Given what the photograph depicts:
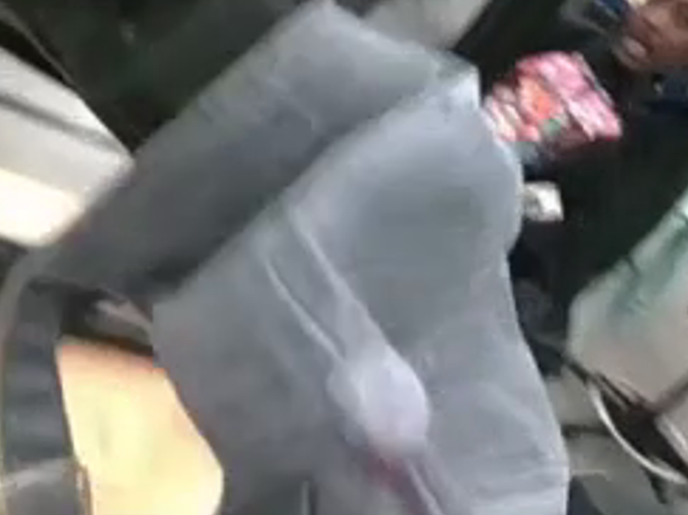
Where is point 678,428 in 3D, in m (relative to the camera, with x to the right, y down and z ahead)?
(1.204, 0.619, 3.261)

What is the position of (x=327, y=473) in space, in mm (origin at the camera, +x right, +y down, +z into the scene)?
(-2, 30, 125)

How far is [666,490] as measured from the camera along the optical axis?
9.581 ft

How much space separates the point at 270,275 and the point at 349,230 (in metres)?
0.014

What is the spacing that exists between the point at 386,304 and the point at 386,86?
5.1 cm

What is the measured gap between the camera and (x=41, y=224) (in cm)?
76.3

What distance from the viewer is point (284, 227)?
136mm

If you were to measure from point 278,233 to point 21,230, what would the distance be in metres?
0.654

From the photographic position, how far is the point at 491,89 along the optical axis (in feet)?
2.083

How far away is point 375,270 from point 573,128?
1632mm

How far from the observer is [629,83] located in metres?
1.736

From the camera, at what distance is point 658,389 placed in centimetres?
337.0

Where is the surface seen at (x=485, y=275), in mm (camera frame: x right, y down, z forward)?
(23, 3, 147)

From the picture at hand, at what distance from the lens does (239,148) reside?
167mm

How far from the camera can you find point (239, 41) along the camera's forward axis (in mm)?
209

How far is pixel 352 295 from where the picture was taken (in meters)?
0.135
